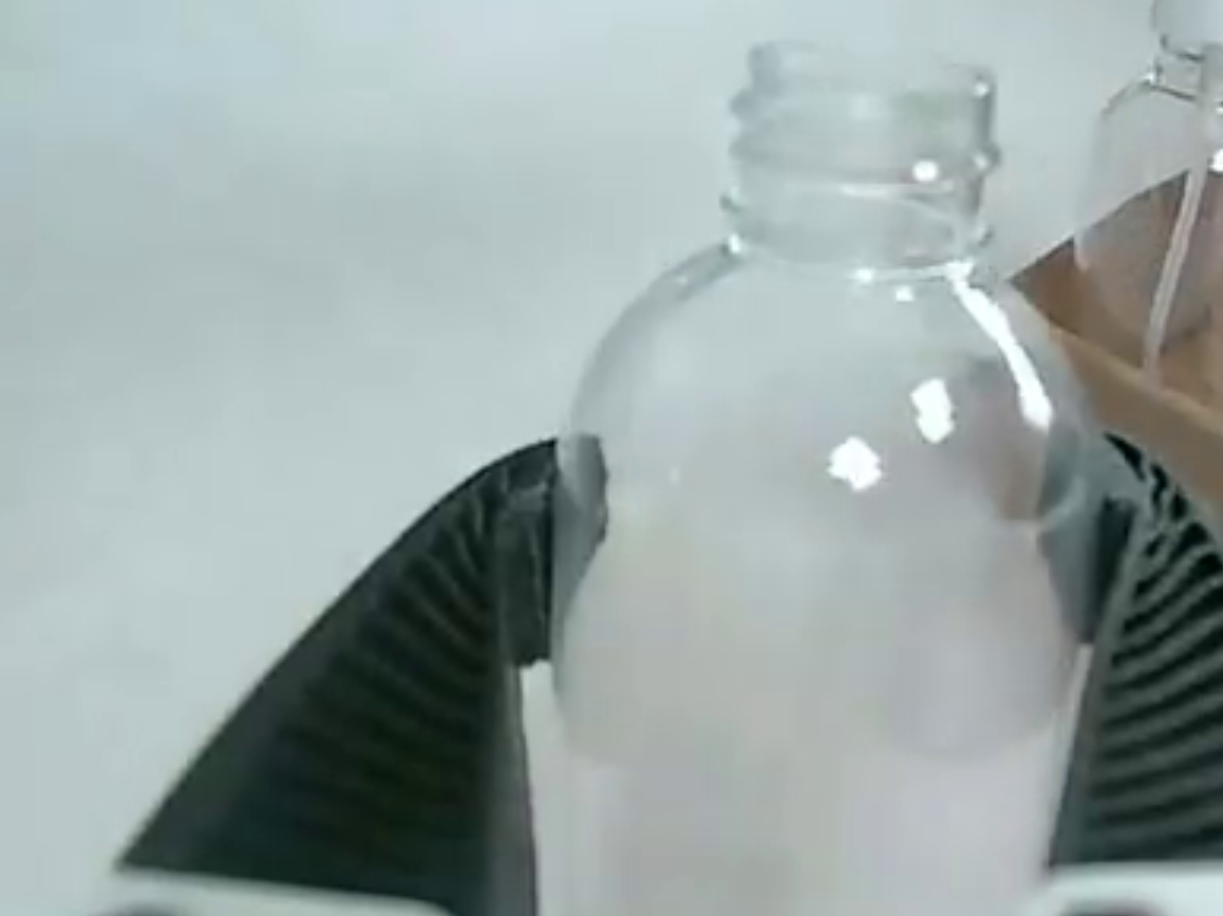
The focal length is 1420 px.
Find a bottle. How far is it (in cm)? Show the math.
Pixel: (828, 511)
Edges: (554, 544), (1083, 559)
Size in pixels = √((1083 − 554)² + (559 − 544)²) = 529 px
Physical size ≈ 4.4 cm
Distance = focal length × physical size / size in pixels = 1420 × 4.4 / 529 = 11.8 cm
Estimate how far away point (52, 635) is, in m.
0.296
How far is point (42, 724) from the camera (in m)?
0.278
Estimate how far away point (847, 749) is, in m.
0.117
